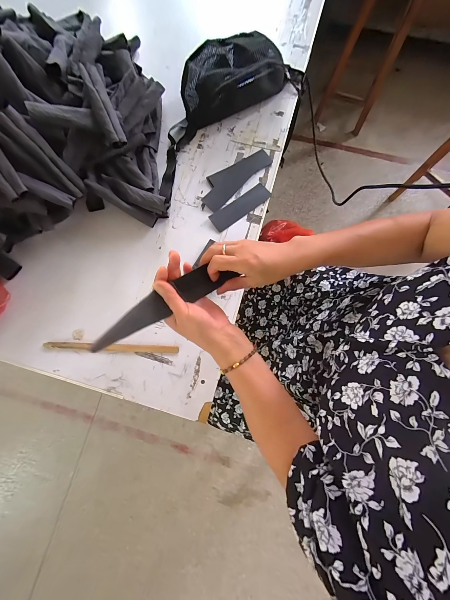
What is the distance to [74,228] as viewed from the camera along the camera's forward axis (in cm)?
54.1

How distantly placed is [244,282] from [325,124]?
170.7cm

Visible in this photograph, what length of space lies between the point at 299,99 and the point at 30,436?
1.792 meters

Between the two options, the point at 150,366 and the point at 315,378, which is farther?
the point at 150,366

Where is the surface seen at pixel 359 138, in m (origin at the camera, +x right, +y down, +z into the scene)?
(0.843, -1.010, 1.473)

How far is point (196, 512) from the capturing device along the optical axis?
3.682 feet

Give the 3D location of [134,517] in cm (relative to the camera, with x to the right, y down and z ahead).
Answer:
(-42.5, 102.6, 113.2)

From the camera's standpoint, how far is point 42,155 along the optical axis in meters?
0.422

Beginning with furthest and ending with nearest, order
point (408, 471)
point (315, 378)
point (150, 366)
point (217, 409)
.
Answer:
1. point (217, 409)
2. point (150, 366)
3. point (315, 378)
4. point (408, 471)

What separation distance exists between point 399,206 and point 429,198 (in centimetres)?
15.2

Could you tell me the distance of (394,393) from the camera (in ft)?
0.723

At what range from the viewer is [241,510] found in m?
1.110

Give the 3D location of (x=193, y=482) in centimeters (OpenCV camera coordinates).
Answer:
(-14.5, 86.6, 113.6)

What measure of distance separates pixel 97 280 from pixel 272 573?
1464mm

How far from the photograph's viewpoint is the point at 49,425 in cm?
122.2

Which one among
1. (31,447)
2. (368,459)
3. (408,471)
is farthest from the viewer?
(31,447)

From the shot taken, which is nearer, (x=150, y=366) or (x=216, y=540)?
(x=150, y=366)

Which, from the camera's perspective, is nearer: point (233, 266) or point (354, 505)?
point (354, 505)

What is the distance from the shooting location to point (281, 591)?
1045mm

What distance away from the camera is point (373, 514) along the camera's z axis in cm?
18.9

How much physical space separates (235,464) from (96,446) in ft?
2.233

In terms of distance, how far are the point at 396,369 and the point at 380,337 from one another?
4.0 cm

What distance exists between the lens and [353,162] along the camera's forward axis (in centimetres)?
144.6
